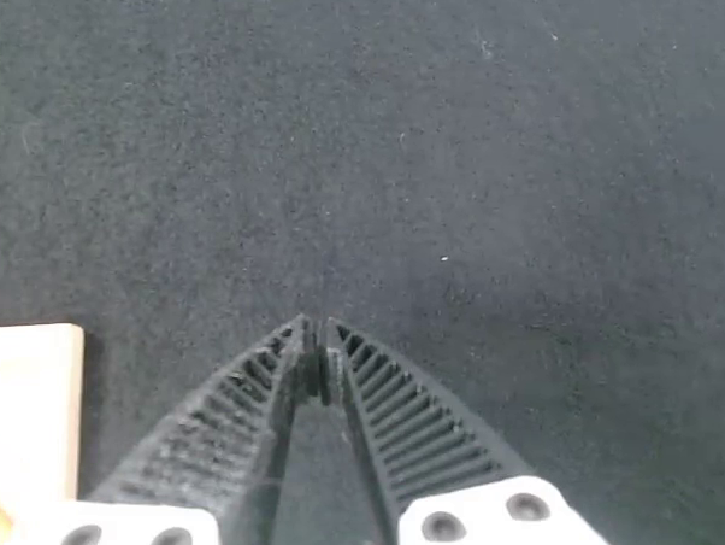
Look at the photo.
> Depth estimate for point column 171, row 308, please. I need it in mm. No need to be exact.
approximately 173mm
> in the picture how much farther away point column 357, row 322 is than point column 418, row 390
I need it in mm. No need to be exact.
approximately 68mm
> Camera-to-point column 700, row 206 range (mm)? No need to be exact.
approximately 189mm
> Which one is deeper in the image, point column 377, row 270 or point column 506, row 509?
point column 377, row 270
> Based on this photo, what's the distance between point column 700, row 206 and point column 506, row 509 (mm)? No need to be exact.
approximately 157mm
